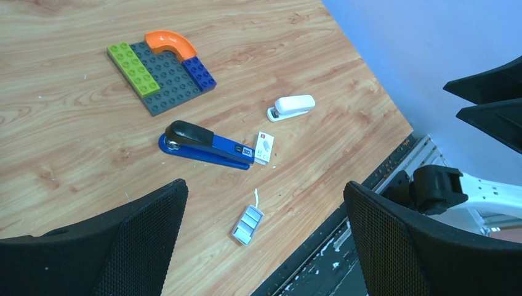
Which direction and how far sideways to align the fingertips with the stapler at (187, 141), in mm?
115 mm to the left.
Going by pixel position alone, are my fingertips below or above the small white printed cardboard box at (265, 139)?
Below.
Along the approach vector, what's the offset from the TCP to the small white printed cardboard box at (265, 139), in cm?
24.9 cm.
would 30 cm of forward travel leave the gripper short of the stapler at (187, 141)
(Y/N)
N.
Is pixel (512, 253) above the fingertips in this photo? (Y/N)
N.
